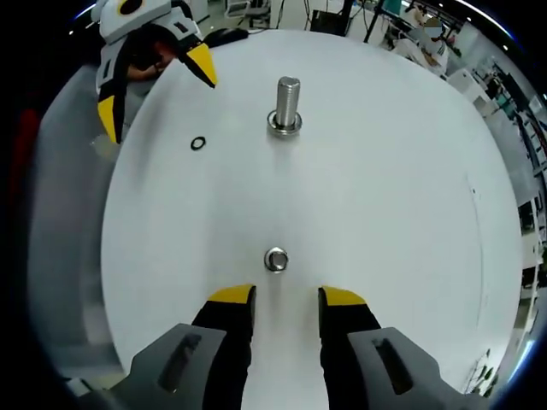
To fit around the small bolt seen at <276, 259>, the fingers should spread 0.8 inches.
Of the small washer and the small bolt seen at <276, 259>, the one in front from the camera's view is the small bolt.
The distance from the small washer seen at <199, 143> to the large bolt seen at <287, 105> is 4.1 inches.
